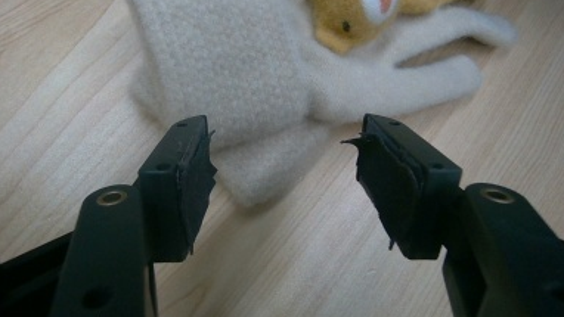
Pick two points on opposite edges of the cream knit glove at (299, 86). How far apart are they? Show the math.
Real size ≈ 16.8 cm
Edge pixels: (136, 86), (477, 86)
Size in pixels = 477 - 136 = 341 px
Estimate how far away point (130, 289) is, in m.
0.05
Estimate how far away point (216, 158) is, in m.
0.13
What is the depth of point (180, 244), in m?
0.08
